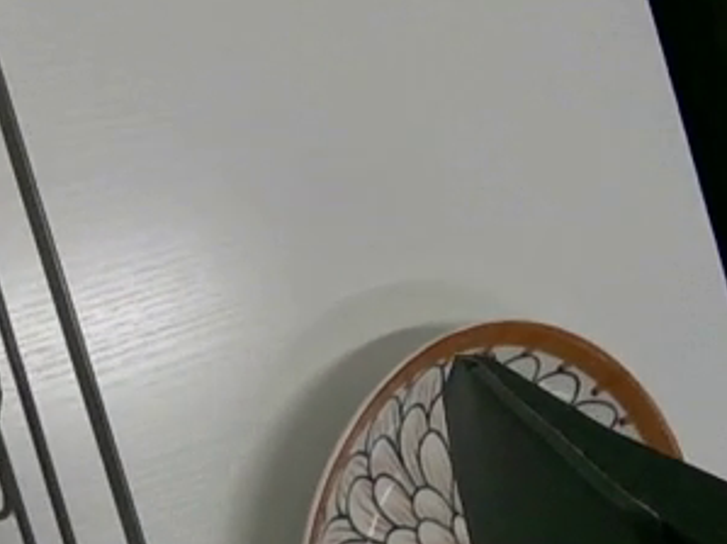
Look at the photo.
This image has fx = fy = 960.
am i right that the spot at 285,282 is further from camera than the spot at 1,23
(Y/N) Y.
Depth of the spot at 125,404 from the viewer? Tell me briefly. Approximately 34.3 centimeters.
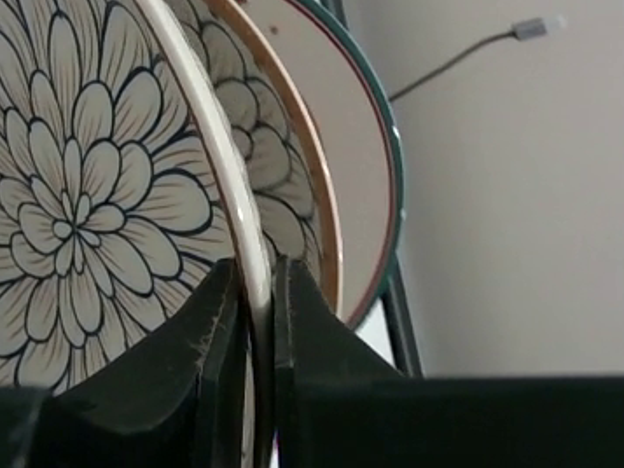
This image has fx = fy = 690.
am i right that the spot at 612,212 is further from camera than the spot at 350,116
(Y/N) Y.
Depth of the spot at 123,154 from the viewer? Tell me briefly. Approximately 19.0 centimeters.
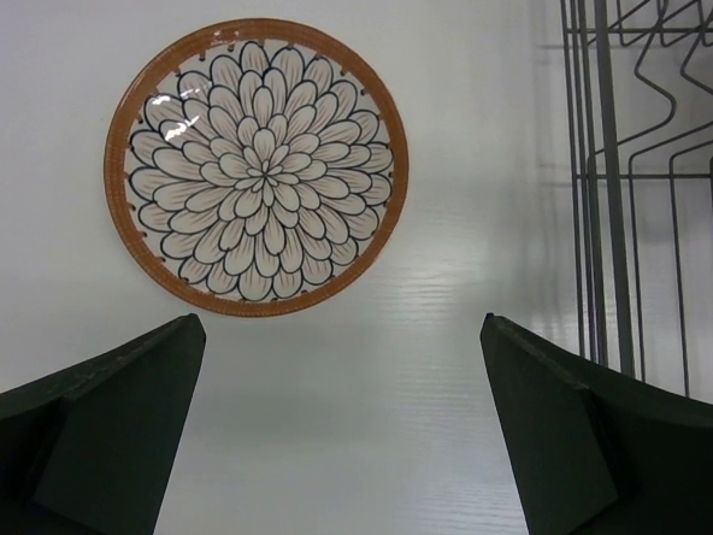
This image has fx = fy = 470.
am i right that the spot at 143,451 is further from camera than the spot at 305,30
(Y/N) N.
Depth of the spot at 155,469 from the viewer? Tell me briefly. Approximately 11.8 centimeters.
